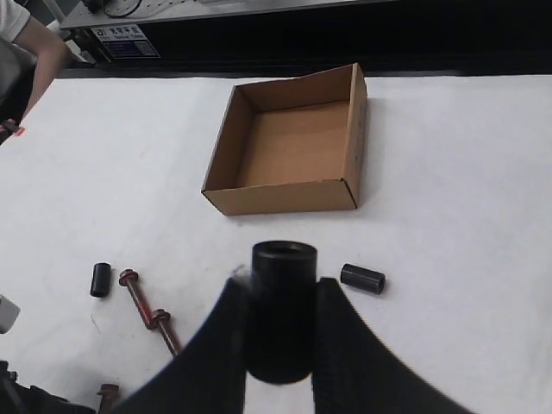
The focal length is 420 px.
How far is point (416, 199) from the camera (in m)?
0.38
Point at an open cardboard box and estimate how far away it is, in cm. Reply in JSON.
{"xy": [293, 194], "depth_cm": 38.9}
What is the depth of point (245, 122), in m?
0.50
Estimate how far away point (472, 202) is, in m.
0.36
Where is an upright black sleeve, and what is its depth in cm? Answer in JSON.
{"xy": [284, 260], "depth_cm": 10.4}
